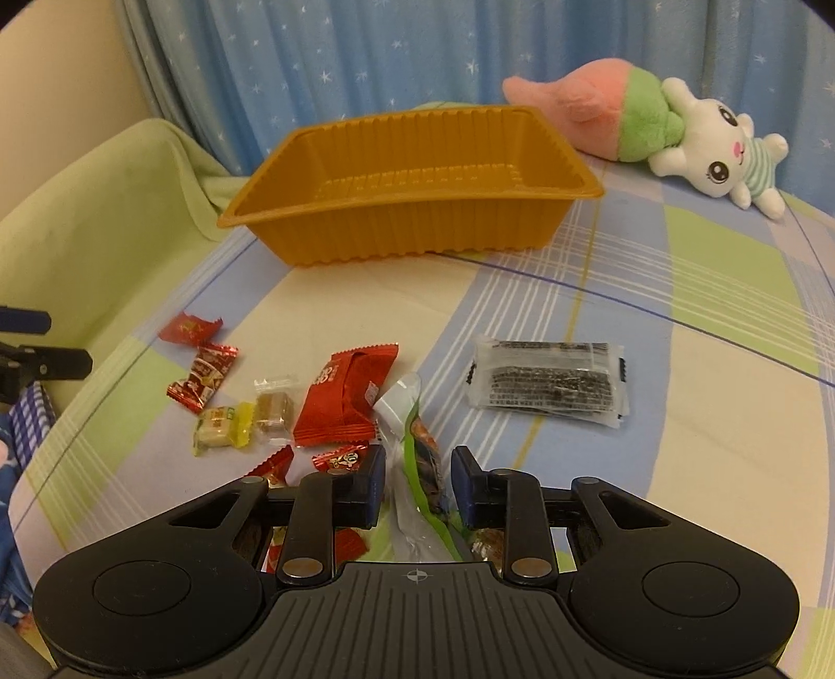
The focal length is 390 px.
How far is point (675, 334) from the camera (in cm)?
22.5
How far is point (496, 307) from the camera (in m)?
0.258
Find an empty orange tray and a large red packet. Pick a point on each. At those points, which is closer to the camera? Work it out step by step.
Empty orange tray: pixel (412, 193), depth ≈ 23.3 cm
Large red packet: pixel (344, 402), depth ≈ 19.8 cm
Compare the depths: 19.8 < 23.3
Closer: large red packet
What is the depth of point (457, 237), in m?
0.277
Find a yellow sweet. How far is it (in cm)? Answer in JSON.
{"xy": [222, 425], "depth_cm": 21.1}
